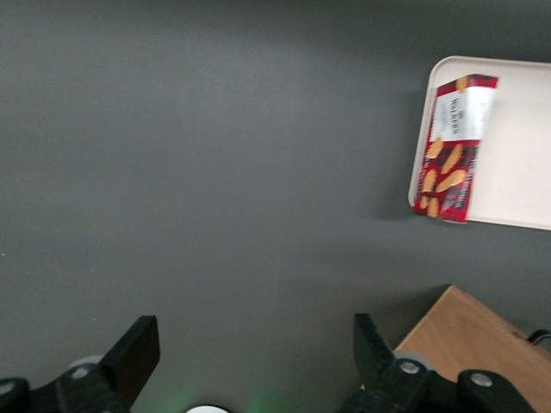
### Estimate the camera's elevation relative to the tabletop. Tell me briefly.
The camera is 0.610 m above the tabletop.

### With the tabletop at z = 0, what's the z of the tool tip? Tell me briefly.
To bring its tips level with the tabletop, the hand must descend 0.460 m.

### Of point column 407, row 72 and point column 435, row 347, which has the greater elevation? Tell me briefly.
The one that's higher is point column 435, row 347.

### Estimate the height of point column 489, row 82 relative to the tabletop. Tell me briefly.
Relative to the tabletop, the height of point column 489, row 82 is 0.106 m.

